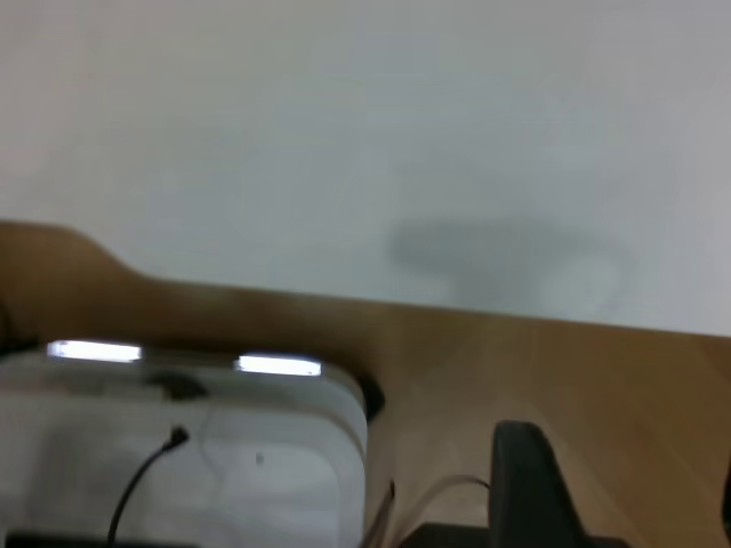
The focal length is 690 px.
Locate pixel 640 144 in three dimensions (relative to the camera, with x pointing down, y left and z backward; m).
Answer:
(-0.072, -0.148, -0.370)

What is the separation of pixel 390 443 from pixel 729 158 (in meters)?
0.26

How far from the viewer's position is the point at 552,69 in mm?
366

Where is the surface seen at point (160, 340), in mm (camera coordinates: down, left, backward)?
(38, 124, -436)

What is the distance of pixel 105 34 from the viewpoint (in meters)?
0.36

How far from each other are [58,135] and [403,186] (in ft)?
0.61

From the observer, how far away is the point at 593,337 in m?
0.43

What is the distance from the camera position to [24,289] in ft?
1.43

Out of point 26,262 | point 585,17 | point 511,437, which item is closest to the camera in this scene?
point 511,437

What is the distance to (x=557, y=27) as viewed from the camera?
36.4 cm

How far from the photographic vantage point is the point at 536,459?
10.6 cm

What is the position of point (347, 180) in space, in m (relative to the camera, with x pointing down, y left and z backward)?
(-0.053, 0.006, -0.373)

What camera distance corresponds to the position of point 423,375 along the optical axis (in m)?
0.44

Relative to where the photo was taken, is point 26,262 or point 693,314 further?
point 26,262

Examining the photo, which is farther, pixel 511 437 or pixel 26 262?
pixel 26 262

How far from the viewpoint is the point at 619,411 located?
1.444 feet

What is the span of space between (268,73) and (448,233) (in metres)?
0.13

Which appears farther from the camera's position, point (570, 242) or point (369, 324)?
point (369, 324)

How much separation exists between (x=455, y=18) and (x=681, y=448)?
0.30m

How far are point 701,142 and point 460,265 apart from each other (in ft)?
0.46

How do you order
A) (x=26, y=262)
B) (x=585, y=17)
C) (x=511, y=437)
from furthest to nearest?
1. (x=26, y=262)
2. (x=585, y=17)
3. (x=511, y=437)

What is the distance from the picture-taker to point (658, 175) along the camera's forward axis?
0.37 metres

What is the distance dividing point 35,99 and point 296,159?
0.14 meters
